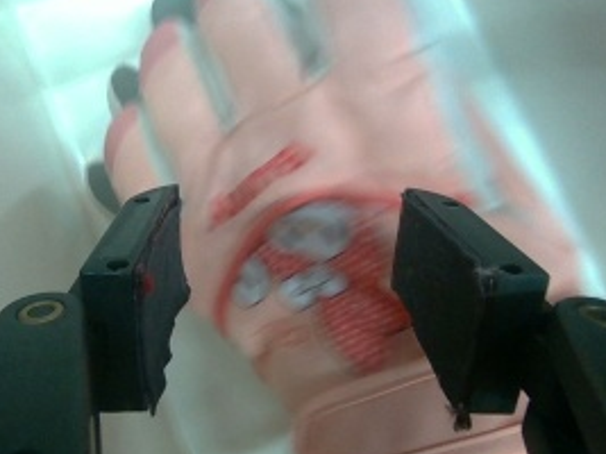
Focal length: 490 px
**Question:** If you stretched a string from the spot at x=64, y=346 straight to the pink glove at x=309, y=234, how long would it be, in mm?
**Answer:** about 61 millimetres

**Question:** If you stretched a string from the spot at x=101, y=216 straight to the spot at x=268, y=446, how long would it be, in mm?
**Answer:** about 120 millimetres

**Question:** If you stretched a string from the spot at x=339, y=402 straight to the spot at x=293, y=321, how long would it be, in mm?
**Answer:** about 20 millimetres

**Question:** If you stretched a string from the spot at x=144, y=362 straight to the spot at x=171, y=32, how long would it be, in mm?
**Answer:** about 119 millimetres

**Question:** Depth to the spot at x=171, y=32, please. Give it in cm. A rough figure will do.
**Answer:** about 16 centimetres

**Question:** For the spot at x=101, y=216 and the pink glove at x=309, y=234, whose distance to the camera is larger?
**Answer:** the spot at x=101, y=216

